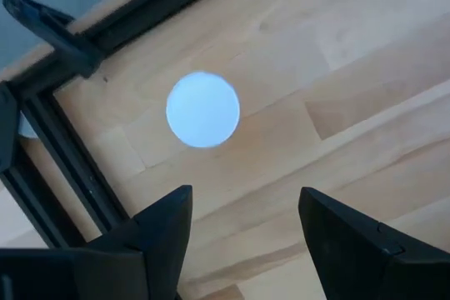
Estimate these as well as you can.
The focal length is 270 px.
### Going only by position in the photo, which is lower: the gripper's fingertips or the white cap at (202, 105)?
The gripper's fingertips

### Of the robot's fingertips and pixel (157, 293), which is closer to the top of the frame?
The robot's fingertips

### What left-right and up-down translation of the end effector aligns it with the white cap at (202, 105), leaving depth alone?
Left 2.3 cm / up 2.6 cm

